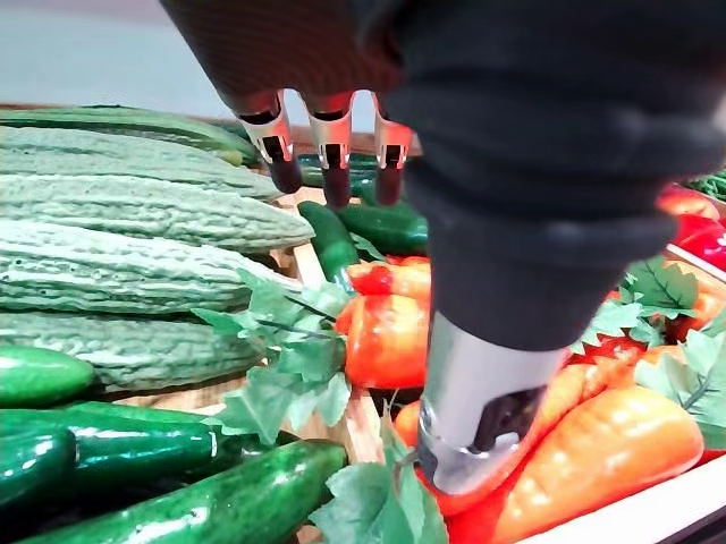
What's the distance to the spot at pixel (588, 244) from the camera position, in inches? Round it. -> 2 inches
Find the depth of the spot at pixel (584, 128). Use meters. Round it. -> 0.04 meters
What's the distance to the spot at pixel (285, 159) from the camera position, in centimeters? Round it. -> 16 centimeters
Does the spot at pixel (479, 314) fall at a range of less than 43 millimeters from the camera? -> No
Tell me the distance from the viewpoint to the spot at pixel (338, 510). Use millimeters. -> 115 millimeters
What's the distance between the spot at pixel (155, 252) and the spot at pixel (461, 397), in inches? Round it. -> 7 inches
